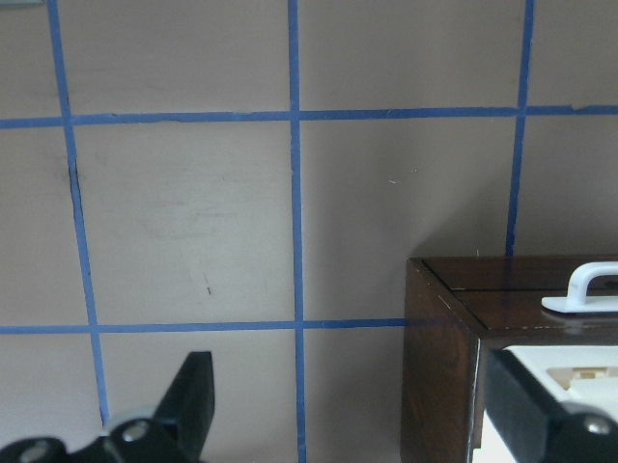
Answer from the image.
Work out how far pixel (532, 443) is from the camera's viewpoint. No need to be exact.
Answer:
11cm
How much further from the camera does pixel (328, 415) appear to be than pixel (59, 20)? No need to be exact.
Answer:
8cm
Range to pixel (411, 81)? No need to be exact.
Answer:
47cm
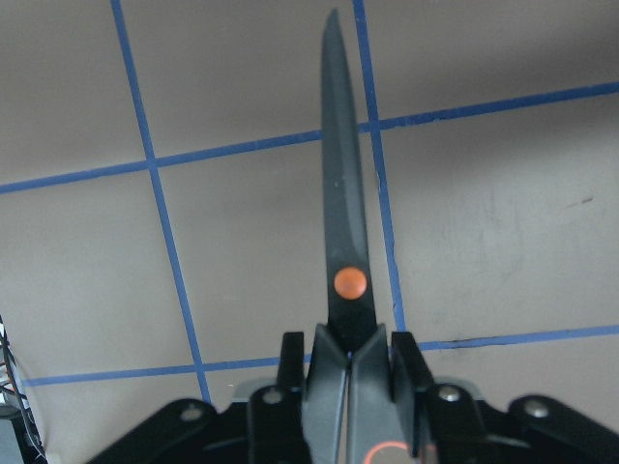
Work out how far pixel (166, 434) is from the camera's viewpoint. No need to be exact.
Answer:
10cm
Range to pixel (567, 211)? No need to be exact.
Answer:
44cm
